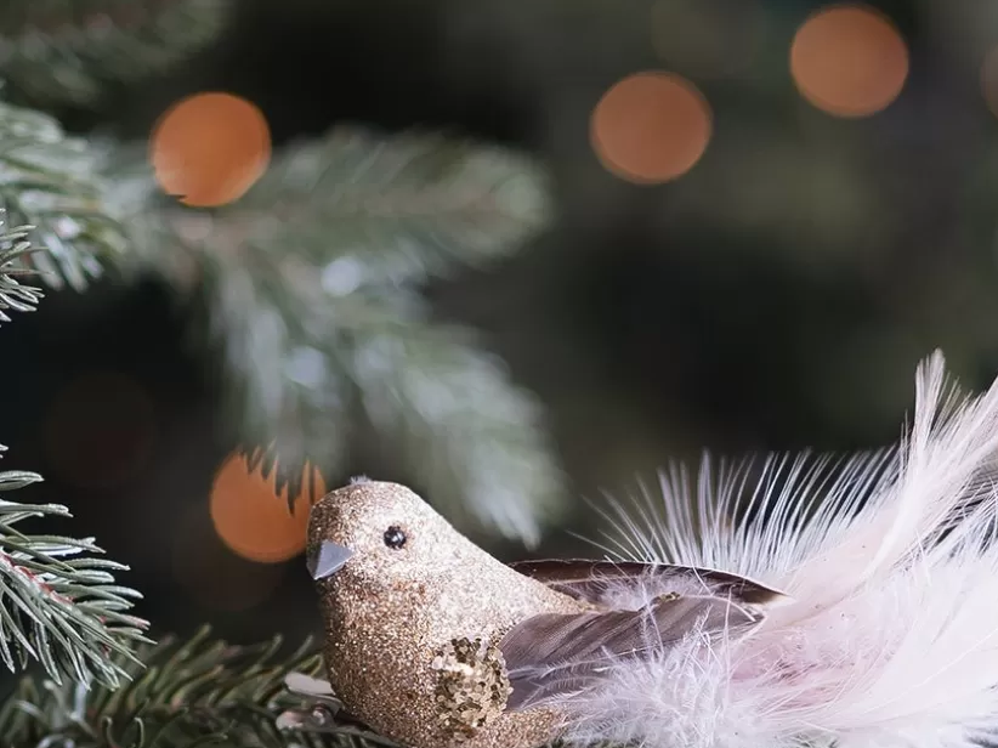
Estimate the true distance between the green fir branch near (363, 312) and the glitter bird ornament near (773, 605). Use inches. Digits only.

6.5

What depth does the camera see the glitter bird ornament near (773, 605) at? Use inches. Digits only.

12.4

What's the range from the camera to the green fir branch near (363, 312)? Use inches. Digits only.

17.1

